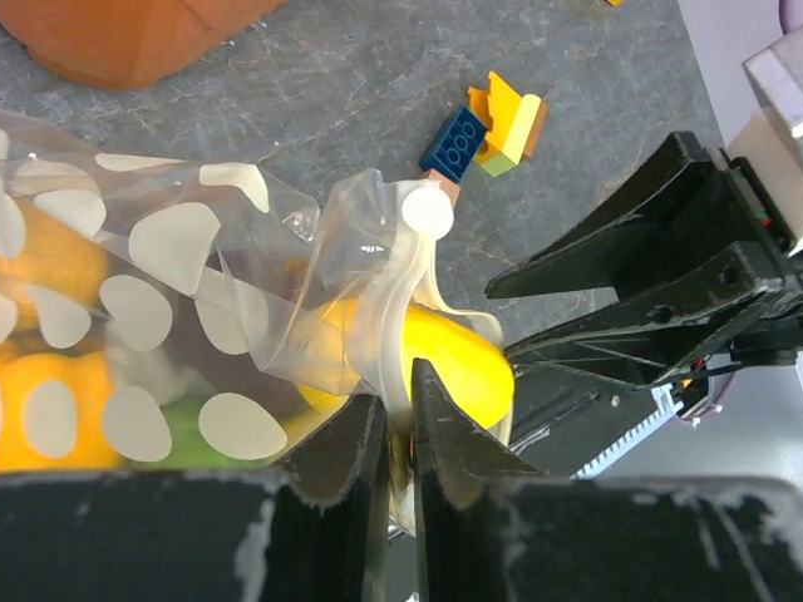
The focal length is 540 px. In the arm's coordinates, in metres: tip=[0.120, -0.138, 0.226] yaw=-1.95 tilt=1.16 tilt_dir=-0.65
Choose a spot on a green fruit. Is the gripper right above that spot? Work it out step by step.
Green fruit: at (193, 454)
Where the gripper would land: (217, 394)
Gap right in the picture ≈ -0.043 m
Gap up in the picture ≈ -0.024 m
Picture right, in the arm's axes = (cos(yaw), sin(yaw)) = (cos(-1.95), sin(-1.95)) = (-0.370, -0.929)
Picture up, in the arm's axes = (-sin(yaw), cos(yaw)) = (0.929, -0.370)
Move = gap right × picture right + gap up × picture up = -0.043 × (-0.370, -0.929) + (-0.024) × (0.929, -0.370) = (-0.006, 0.049) m
Goal = tip + move = (0.120, -0.138) + (-0.006, 0.049) = (0.114, -0.089) m
Length of the move = √((-0.006)² + 0.049²) = 0.049 m
Lined up (within 0.02 m)? 0.049 ≥ 0.02, so no
